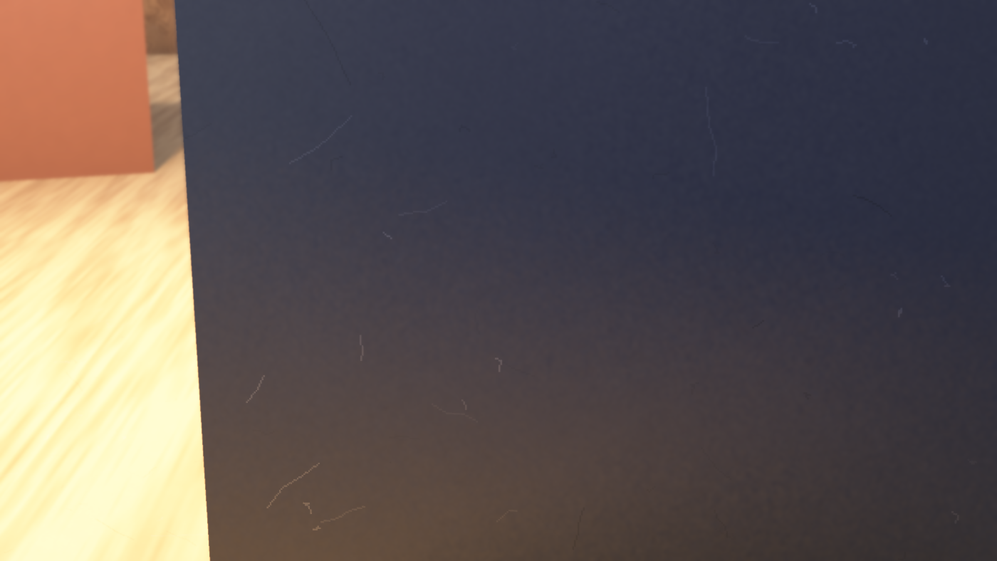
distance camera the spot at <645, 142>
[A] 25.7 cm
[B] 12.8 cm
A
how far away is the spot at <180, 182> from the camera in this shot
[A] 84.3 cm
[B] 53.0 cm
A
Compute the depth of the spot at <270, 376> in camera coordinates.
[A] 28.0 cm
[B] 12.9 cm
A
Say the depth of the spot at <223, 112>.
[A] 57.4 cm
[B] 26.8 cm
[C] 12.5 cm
B
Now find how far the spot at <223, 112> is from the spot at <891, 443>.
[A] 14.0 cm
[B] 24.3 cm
A
